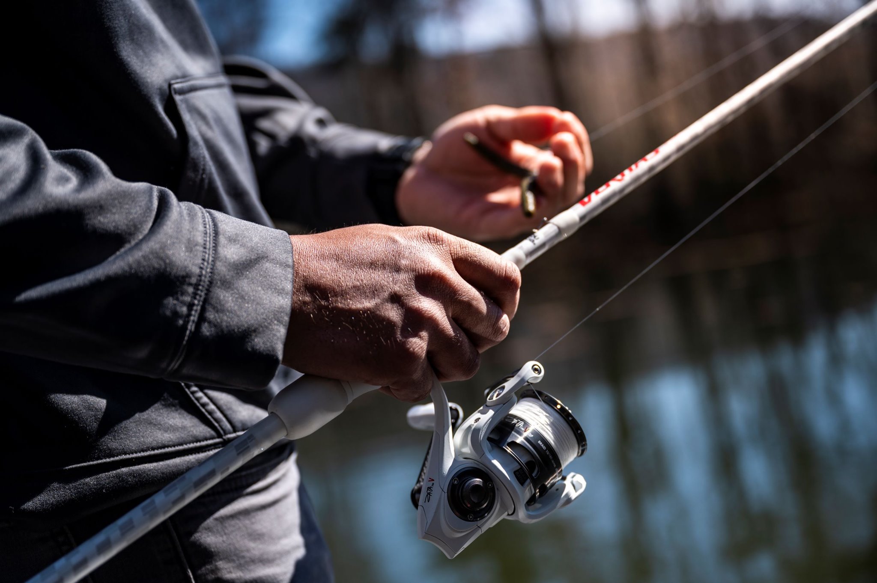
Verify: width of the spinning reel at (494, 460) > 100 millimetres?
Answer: no
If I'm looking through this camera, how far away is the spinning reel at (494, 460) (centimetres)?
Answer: 53.4
